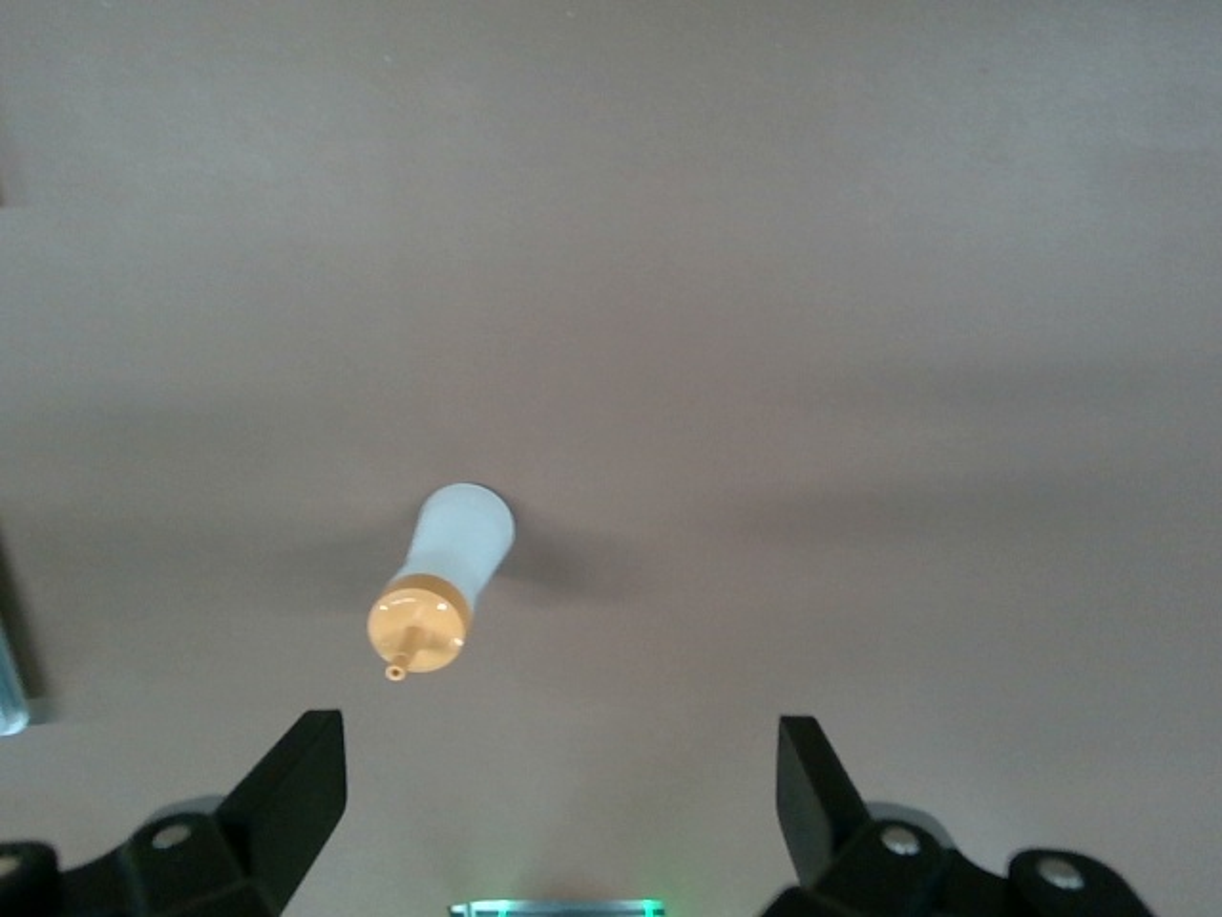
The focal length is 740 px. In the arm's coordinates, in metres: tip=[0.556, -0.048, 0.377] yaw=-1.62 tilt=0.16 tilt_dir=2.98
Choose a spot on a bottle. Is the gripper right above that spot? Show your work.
Bottle: at (422, 612)
Going straight down, the gripper lands at: (604, 401)
Gap right in the image ≈ -0.098 m
Gap up in the image ≈ -0.086 m
Image right, in the arm's axes = (cos(yaw), sin(yaw)) = (cos(-1.62), sin(-1.62)) = (-0.049, -0.999)
Image up, in the arm's axes = (-sin(yaw), cos(yaw)) = (0.999, -0.049)
Move = gap right × image right + gap up × image up = -0.098 × (-0.049, -0.999) + (-0.086) × (0.999, -0.049) = (-0.081, 0.102) m
New position = tip + move = (0.556, -0.048) + (-0.081, 0.102) = (0.475, 0.054) m
Distance to move = √((-0.081)² + 0.102²) = 0.130 m
Lined up (within 0.02 m)? 0.130 ≥ 0.02, so no
